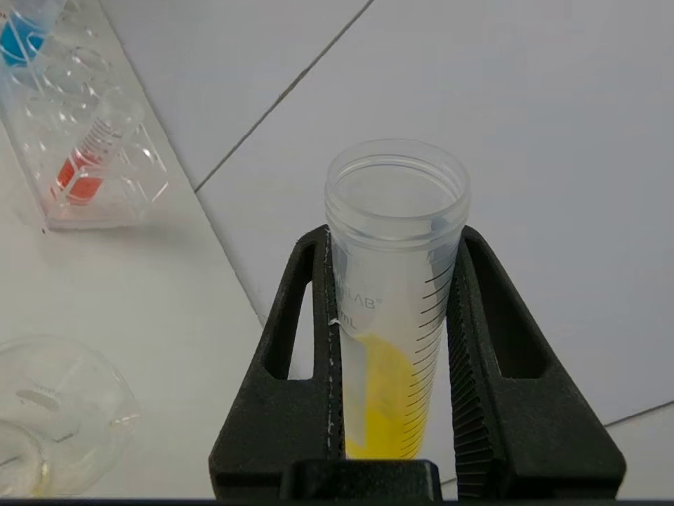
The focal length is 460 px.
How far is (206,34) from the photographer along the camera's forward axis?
0.512m

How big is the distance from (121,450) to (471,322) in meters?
0.320

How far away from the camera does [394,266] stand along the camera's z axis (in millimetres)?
107

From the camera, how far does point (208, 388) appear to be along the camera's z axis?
40.3 centimetres

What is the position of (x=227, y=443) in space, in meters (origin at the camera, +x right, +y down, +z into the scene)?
(-0.017, 0.029, 0.071)

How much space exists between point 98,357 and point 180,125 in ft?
0.995

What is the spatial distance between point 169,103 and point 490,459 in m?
0.575

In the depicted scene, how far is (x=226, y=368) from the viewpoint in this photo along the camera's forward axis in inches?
16.92

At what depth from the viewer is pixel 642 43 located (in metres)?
0.303

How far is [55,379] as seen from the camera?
32.2 centimetres

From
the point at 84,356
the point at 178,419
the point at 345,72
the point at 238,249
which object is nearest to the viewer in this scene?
the point at 84,356

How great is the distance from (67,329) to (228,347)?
0.143 metres

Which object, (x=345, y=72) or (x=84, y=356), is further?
(x=345, y=72)

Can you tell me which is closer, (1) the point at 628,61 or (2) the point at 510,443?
(2) the point at 510,443

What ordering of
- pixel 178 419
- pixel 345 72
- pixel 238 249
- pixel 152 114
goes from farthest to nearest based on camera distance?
1. pixel 152 114
2. pixel 238 249
3. pixel 345 72
4. pixel 178 419

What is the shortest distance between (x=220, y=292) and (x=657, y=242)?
386 mm

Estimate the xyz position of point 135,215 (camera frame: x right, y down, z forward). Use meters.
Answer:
(-0.192, -0.036, 0.441)

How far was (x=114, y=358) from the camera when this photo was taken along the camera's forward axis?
35.9 cm

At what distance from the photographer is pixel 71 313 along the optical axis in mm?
355

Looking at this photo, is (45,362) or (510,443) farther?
(45,362)

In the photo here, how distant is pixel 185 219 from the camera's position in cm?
50.3

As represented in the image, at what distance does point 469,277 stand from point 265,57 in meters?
0.435

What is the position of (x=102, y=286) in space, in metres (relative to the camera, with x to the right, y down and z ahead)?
(-0.196, 0.028, 0.387)
